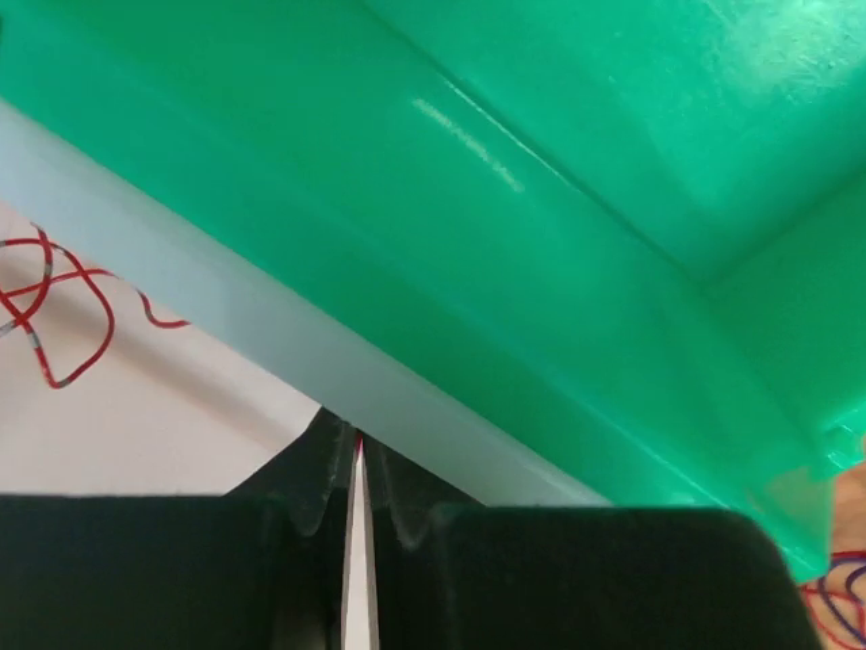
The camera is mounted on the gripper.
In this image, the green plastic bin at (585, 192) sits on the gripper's right.
